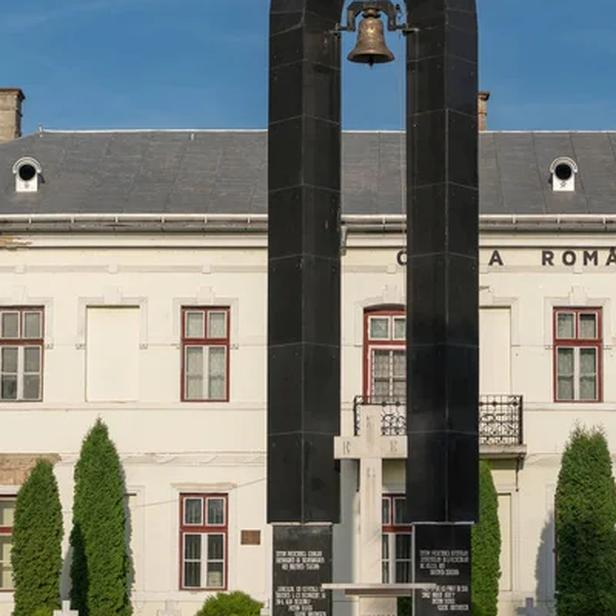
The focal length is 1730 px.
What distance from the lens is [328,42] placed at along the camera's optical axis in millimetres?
18926

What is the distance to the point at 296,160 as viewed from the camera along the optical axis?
18593 mm

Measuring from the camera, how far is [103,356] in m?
28.8

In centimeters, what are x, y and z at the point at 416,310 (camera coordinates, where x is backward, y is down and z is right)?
(-1839, 2, 116)

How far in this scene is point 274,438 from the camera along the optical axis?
60.0 ft

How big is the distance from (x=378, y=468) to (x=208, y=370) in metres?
11.2

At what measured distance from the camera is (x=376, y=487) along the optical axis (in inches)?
698

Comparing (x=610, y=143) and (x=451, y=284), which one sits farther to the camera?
(x=610, y=143)

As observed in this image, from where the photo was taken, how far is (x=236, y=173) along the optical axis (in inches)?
1204

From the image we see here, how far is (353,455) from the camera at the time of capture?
17708 millimetres

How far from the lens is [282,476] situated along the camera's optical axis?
59.5 feet

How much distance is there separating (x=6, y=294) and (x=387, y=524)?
7367 millimetres

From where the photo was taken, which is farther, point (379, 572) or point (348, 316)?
point (348, 316)

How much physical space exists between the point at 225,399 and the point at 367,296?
291 centimetres

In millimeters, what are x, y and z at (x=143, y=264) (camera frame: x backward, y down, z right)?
(-28834, -731, -2733)

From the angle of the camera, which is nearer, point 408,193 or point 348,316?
point 408,193

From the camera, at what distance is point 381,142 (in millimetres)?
31891

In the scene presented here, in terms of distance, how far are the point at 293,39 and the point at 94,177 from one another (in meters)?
12.3

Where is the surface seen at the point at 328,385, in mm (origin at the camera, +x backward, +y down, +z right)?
(-18300, 824, 220)

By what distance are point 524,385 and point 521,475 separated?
1470 mm

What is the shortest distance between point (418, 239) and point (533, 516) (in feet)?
35.8
